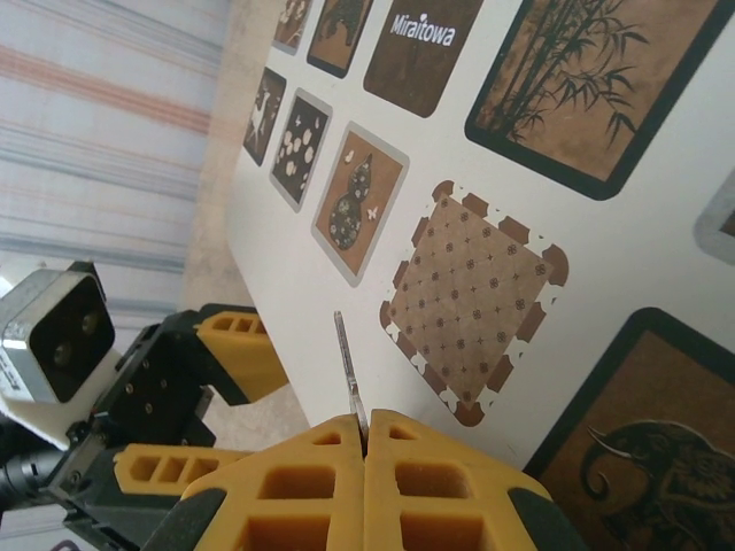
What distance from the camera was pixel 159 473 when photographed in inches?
6.80

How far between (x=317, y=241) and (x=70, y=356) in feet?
0.389

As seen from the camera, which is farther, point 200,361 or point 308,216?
point 200,361

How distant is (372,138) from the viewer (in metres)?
0.129

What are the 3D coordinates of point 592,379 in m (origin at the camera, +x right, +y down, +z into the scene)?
(0.035, 0.016, 0.068)

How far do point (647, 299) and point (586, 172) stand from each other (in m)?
0.023

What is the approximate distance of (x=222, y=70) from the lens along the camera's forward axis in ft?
2.049

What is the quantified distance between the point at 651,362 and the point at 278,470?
5.7cm

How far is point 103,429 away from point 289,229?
0.131m

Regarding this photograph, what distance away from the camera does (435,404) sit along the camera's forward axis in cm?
9.6

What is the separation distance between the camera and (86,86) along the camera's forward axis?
24.14 inches

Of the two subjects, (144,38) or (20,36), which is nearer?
(20,36)

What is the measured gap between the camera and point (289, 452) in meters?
0.075

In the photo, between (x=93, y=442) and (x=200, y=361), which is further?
(x=200, y=361)

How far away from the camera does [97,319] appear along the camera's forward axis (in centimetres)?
19.7

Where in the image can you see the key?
(347,370)

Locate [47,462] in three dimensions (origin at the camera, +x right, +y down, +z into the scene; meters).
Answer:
(-0.149, 0.089, 0.210)

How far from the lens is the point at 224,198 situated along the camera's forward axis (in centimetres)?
53.6
